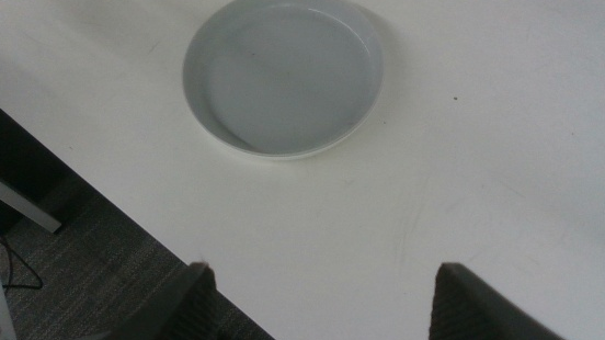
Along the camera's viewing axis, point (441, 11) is 48.7 cm out.
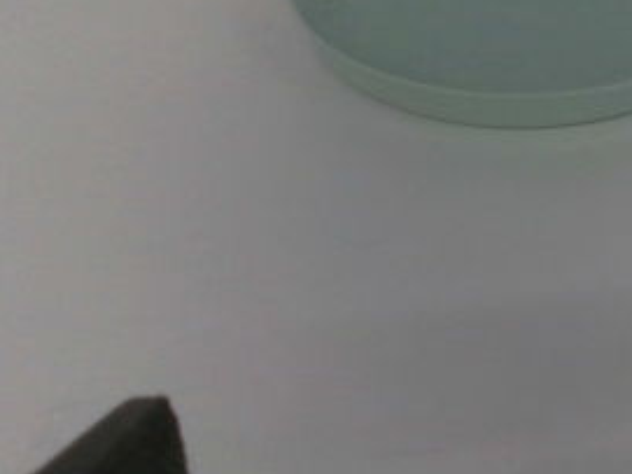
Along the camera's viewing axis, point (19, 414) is 29.8 cm out.
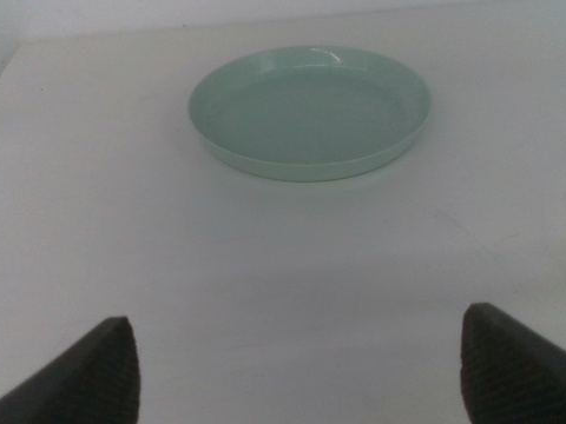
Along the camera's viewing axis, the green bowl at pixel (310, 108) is 43.6 cm out.
